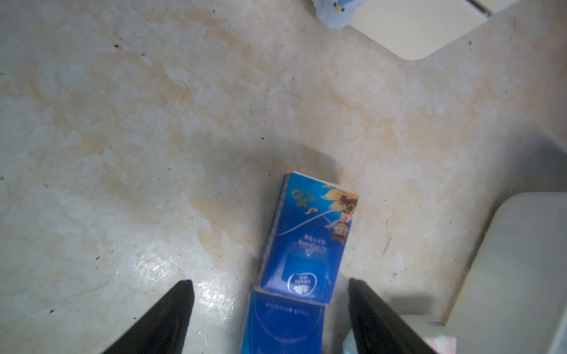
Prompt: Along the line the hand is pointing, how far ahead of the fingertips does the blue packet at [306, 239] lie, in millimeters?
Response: That'd be 36 millimeters.

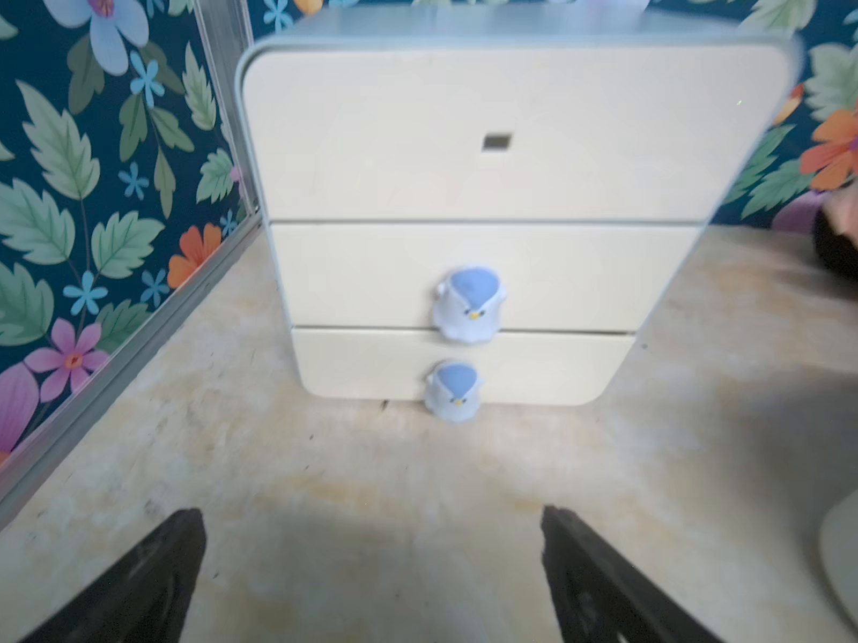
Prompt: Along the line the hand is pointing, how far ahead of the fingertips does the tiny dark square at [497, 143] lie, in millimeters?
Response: That'd be 72 millimeters.

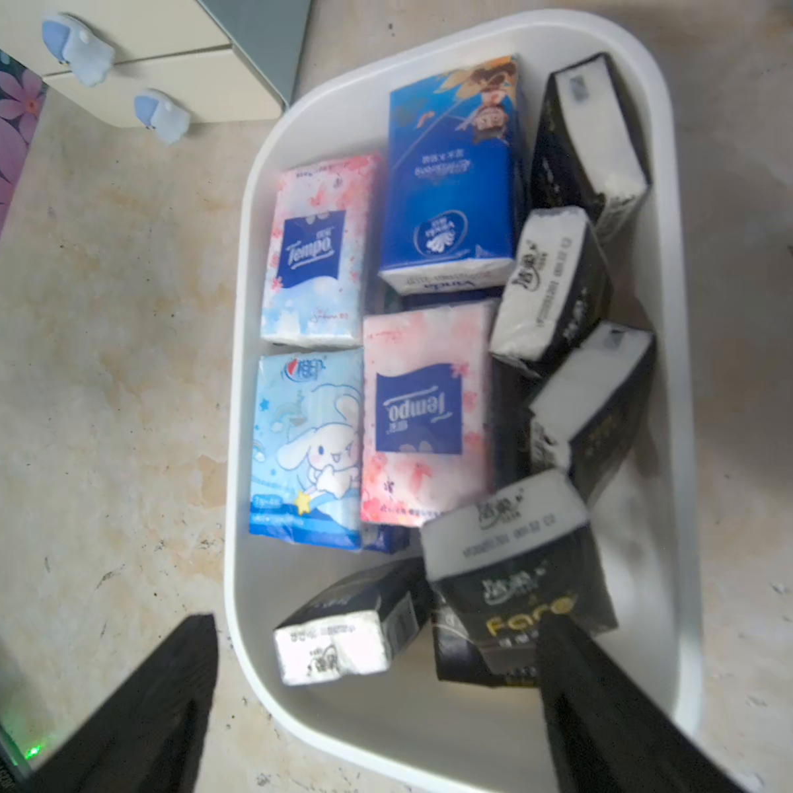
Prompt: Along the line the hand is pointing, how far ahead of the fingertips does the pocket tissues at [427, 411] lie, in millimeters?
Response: That'd be 72 millimeters.

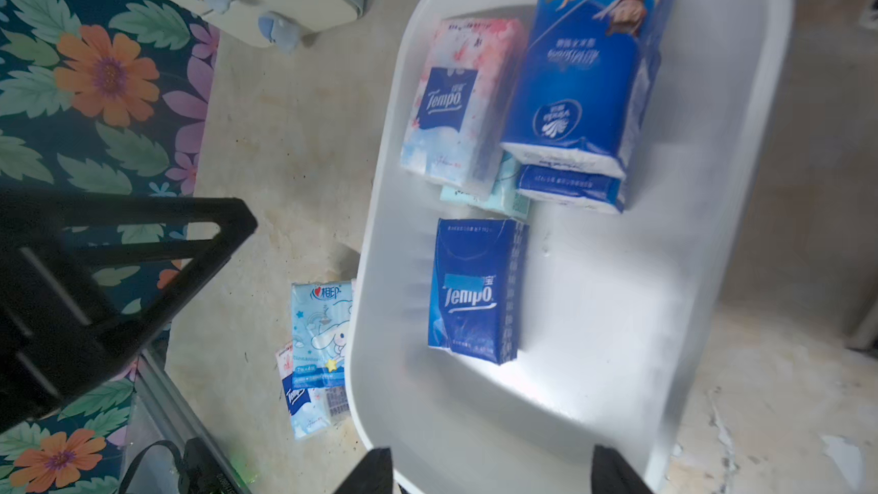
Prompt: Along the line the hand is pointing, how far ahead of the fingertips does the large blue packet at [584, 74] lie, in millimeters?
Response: That'd be 86 millimeters.

